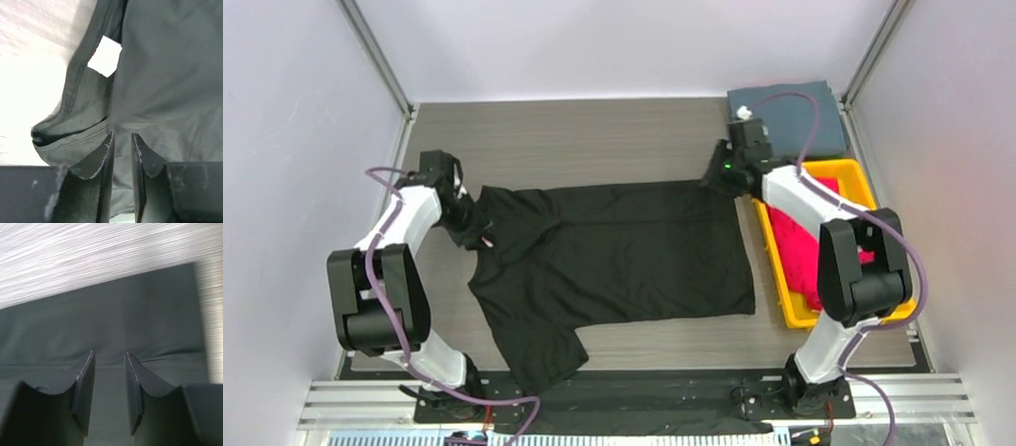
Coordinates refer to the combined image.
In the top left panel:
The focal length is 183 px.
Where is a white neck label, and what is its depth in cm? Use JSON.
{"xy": [105, 56], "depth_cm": 15.6}
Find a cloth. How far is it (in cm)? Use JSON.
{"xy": [188, 70], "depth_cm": 19.3}
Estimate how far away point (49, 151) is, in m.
0.193
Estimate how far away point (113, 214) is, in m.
0.379
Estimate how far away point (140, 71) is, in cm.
17.7
